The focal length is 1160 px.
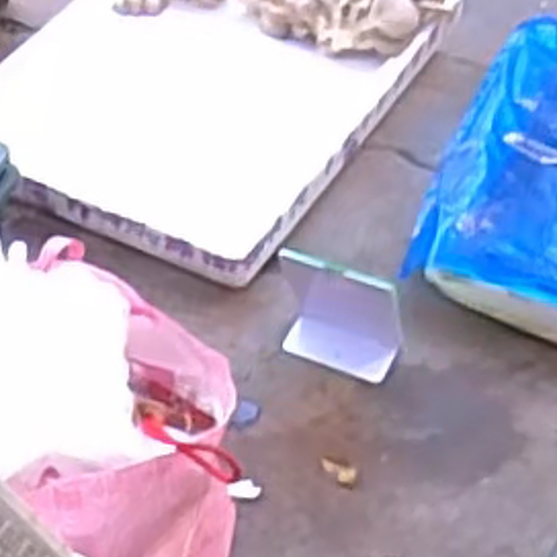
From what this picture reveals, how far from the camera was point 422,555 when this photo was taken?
105.5 cm

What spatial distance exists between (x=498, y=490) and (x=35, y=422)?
0.444 m

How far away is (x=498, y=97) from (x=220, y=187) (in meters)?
0.340

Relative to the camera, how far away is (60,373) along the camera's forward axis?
927 mm

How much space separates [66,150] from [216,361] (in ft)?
1.631

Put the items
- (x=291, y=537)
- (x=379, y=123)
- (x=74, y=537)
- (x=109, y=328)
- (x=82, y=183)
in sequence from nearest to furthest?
1. (x=74, y=537)
2. (x=109, y=328)
3. (x=291, y=537)
4. (x=82, y=183)
5. (x=379, y=123)

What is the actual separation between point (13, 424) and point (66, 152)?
512 mm

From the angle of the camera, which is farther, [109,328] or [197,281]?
[197,281]

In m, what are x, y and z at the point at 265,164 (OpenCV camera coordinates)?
(-0.016, -0.131, 1.353)

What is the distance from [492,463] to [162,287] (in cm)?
38.8

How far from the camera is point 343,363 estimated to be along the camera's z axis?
1.208 metres

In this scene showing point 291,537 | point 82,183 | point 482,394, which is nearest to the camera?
point 291,537

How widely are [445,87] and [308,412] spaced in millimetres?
561

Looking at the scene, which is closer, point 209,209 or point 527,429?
point 527,429

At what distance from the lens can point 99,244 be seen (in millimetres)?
1306

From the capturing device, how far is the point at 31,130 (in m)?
1.365

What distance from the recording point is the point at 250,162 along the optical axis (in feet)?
4.451

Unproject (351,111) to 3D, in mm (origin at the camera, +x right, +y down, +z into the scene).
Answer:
(86, -202, 1429)

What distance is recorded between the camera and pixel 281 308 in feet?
4.090

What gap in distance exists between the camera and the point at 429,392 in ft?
3.908

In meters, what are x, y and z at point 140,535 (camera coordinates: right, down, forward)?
(-0.107, 0.199, 0.896)

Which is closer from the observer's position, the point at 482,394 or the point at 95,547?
the point at 95,547

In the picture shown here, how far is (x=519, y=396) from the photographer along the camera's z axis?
1186 millimetres
